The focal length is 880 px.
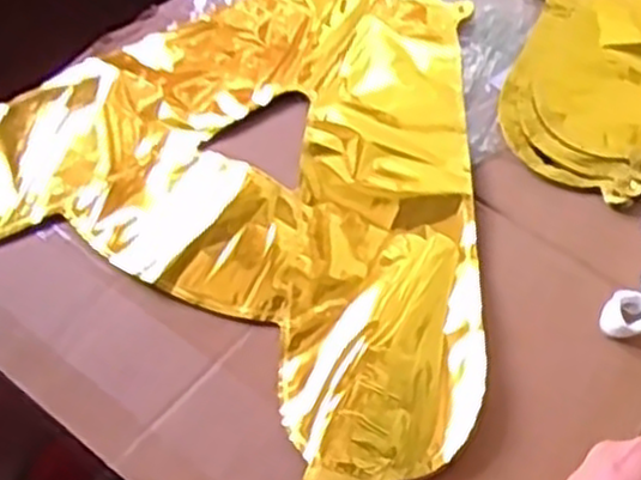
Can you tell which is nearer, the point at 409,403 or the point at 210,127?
the point at 409,403

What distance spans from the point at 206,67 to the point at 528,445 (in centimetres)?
35.4

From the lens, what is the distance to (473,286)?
18.71 inches

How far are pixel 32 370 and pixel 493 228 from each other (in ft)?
0.884

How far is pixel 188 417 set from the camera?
0.463 m

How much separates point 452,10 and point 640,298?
0.868 feet

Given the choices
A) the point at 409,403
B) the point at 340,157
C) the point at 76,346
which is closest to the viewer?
the point at 409,403

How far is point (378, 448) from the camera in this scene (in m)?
0.425

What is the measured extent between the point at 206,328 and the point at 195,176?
0.114 metres

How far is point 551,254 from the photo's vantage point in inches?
19.28

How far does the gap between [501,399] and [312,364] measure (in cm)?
10.2

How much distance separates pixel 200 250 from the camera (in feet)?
1.715

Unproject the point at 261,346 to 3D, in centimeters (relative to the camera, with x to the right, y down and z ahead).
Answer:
(-3.2, 5.9, 48.2)

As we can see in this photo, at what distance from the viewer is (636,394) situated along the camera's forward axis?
0.431 metres

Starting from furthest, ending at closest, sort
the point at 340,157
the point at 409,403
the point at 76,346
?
the point at 340,157, the point at 76,346, the point at 409,403

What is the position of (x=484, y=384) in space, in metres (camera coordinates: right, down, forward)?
(0.083, 0.073, 0.435)

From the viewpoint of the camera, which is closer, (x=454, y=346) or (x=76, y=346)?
(x=454, y=346)

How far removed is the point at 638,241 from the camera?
0.493 m

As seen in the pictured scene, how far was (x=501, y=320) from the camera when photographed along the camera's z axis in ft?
1.511

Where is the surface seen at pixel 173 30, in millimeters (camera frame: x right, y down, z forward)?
(-100, -142, 651)

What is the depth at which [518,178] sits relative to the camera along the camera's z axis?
0.530 meters

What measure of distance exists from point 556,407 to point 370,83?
0.260 m
